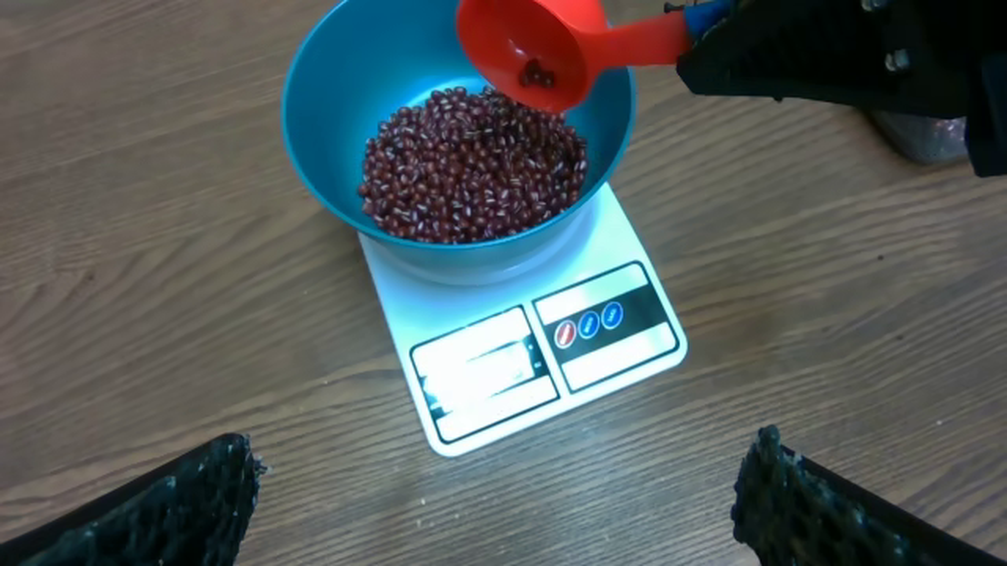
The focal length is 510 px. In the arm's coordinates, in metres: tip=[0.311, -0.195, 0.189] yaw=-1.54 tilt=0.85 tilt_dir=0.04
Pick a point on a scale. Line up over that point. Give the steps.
Scale: at (535, 370)
Where the gripper would land: (507, 484)
Offset right in the picture: about 0.016 m
Offset up in the picture: about 0.059 m
Picture right, in the arm's axes = (cos(yaw), sin(yaw)) = (cos(-1.54), sin(-1.54)) = (0.031, -1.000)
Picture up, in the arm's axes = (-sin(yaw), cos(yaw)) = (1.000, 0.031)
Move = offset right * picture right + offset up * picture up = 0.016 * (0.031, -1.000) + 0.059 * (1.000, 0.031) = (0.059, -0.014) m
Goal = tip + move = (0.311, -0.195) + (0.059, -0.014) = (0.370, -0.209) m
Distance to move = sqrt(0.059^2 + (-0.014)^2) = 0.061 m
Already lined up (within 0.02 m)? 0.061 >= 0.02, so no
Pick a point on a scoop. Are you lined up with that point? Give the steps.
Scoop: at (527, 49)
Where the gripper would land: (507, 484)
Offset right in the picture: about 0.009 m
Offset up in the picture: about 0.175 m
Picture right, in the arm's axes = (cos(yaw), sin(yaw)) = (cos(-1.54), sin(-1.54)) = (0.031, -1.000)
Picture up, in the arm's axes = (-sin(yaw), cos(yaw)) = (1.000, 0.031)
Move = offset right * picture right + offset up * picture up = 0.009 * (0.031, -1.000) + 0.175 * (1.000, 0.031) = (0.175, -0.004) m
Goal = tip + move = (0.311, -0.195) + (0.175, -0.004) = (0.486, -0.199) m
Distance to move = sqrt(0.175^2 + (-0.004)^2) = 0.175 m
Lined up (within 0.02 m)? 0.175 >= 0.02, so no
